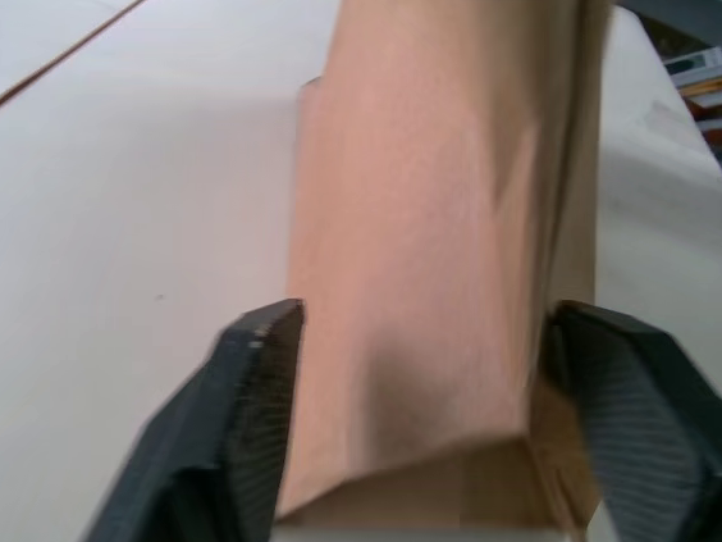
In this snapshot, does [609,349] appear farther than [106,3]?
No

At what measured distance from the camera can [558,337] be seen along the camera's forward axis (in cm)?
8.6

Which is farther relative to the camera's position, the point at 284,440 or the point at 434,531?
the point at 434,531

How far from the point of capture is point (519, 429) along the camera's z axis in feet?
0.25

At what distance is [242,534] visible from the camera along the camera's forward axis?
6.4cm

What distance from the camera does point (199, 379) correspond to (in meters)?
0.07

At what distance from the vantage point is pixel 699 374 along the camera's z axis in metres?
0.07

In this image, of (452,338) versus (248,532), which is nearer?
(248,532)

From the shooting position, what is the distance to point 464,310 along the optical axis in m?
0.09

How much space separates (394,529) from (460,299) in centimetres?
5.6

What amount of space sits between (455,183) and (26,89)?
0.18 m

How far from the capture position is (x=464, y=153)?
0.09 meters

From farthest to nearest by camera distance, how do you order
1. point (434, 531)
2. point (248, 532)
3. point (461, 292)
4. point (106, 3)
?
point (106, 3) → point (434, 531) → point (461, 292) → point (248, 532)

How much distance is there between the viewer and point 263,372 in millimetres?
72

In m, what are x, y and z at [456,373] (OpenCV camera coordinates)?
(0.016, 0.017, 0.085)

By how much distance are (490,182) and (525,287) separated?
0.02 meters

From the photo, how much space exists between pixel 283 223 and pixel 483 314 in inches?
4.36

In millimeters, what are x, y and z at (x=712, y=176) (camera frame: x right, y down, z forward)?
(233, -63, 326)

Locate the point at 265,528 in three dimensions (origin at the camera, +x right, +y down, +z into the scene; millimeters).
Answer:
(-13, 36, 70)

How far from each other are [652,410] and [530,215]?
0.03 meters

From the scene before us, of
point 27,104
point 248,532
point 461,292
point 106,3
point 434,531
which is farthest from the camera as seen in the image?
point 106,3

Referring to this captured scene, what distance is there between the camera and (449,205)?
0.09 meters

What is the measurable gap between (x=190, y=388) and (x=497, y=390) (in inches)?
1.81
